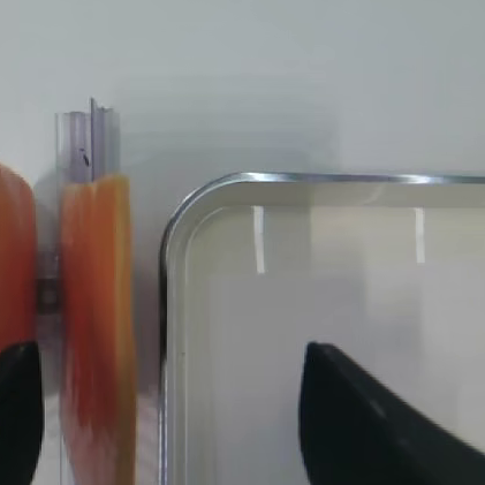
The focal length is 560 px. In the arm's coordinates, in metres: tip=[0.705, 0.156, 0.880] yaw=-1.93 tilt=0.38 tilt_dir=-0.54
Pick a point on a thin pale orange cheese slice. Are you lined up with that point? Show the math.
Thin pale orange cheese slice: pixel (99, 398)
Where the gripper would land: (152, 311)
Offset right in the image: about -0.016 m
Offset up in the image: about -0.009 m
Image right, in the arm's axes = (cos(yaw), sin(yaw)) = (cos(-1.93), sin(-1.93)) = (-0.352, -0.936)
Image up, in the arm's axes = (-sin(yaw), cos(yaw)) = (0.936, -0.352)
Move = offset right * image right + offset up * image up = -0.016 * (-0.352, -0.936) + (-0.009) * (0.936, -0.352) = (-0.003, 0.018) m
Target = tip + move = (0.705, 0.156) + (-0.003, 0.018) = (0.702, 0.174) m
Distance to move = sqrt((-0.003)^2 + 0.018^2) = 0.018 m
Lined up (within 0.02 m)? 0.018 < 0.02, so yes
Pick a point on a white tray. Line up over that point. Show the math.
White tray: pixel (406, 271)
Where the gripper would land: (152, 311)
Offset right in the image: about 0.097 m
Offset up in the image: about 0.014 m
Image right, in the arm's axes = (cos(yaw), sin(yaw)) = (cos(-1.93), sin(-1.93)) = (-0.352, -0.936)
Image up, in the arm's axes = (-sin(yaw), cos(yaw)) = (0.936, -0.352)
Move = offset right * image right + offset up * image up = 0.097 * (-0.352, -0.936) + 0.014 * (0.936, -0.352) = (-0.021, -0.096) m
Target = tip + move = (0.705, 0.156) + (-0.021, -0.096) = (0.684, 0.060) m
Distance to move = sqrt((-0.021)^2 + (-0.096)^2) = 0.098 m
Lined up before moving (within 0.02 m)? 0.098 >= 0.02, so no
